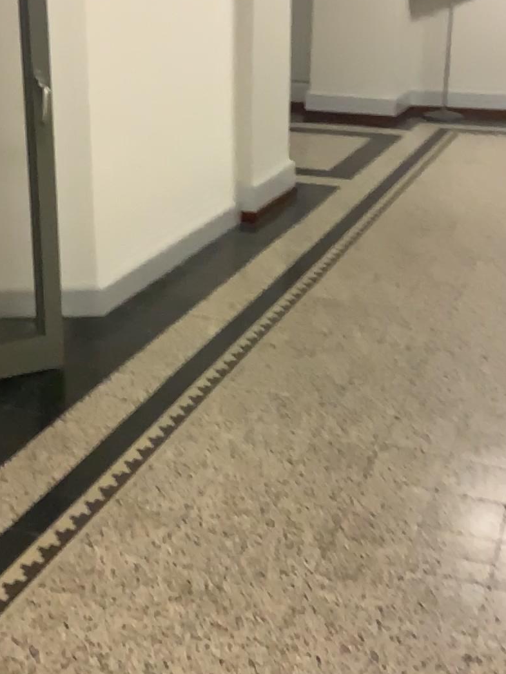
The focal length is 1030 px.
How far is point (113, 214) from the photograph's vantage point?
169 inches

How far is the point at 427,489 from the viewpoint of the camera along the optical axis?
2.97 m

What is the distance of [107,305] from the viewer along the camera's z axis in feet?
14.1

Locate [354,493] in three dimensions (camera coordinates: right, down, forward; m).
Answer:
(0.28, 0.43, 2.94)

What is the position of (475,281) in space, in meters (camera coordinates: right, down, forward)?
(0.98, -0.25, 4.60)

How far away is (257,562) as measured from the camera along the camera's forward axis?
8.67 ft

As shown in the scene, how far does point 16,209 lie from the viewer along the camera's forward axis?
13.2 ft

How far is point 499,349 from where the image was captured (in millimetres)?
3901

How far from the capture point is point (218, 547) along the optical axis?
2.69 m

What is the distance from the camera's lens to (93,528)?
276 centimetres

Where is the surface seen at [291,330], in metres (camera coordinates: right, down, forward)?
(0.15, -0.03, 4.05)

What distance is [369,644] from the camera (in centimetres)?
236
